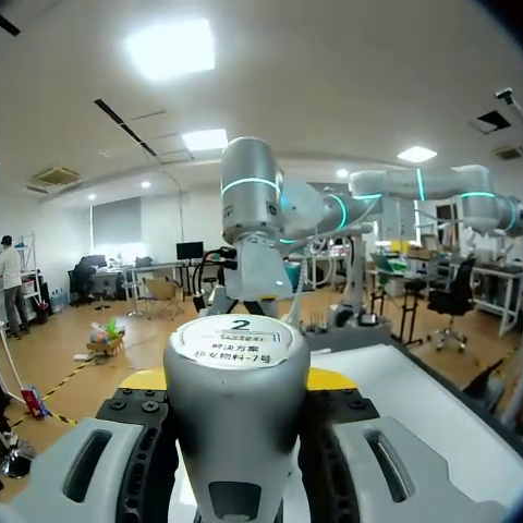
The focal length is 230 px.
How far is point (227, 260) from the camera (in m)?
0.31
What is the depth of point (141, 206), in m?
4.77
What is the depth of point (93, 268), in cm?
450.6
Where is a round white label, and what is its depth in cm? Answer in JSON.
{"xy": [244, 342], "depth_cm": 7.4}
